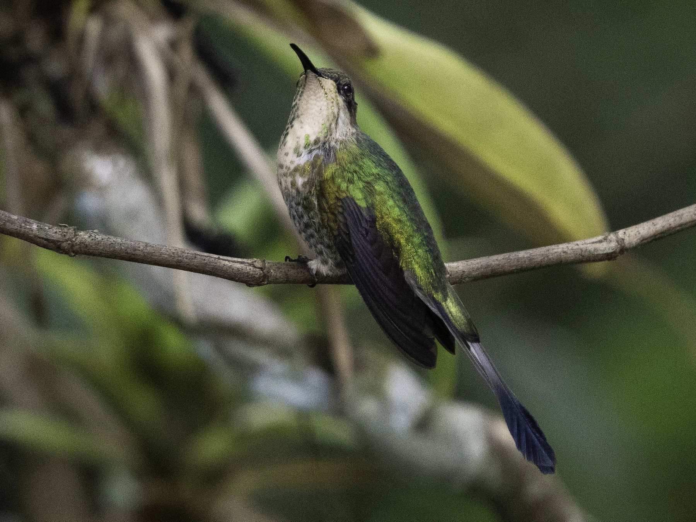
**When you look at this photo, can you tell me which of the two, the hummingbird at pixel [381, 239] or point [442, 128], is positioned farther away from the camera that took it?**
Point [442, 128], by depth.

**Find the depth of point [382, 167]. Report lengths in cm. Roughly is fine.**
It's roughly 18 centimeters from the lens.

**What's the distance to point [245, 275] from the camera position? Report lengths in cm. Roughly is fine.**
Around 16 centimeters.

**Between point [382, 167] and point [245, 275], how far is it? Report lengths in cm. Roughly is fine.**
It's about 4 centimeters.

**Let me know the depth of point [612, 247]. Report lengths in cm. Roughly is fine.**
17 centimeters.

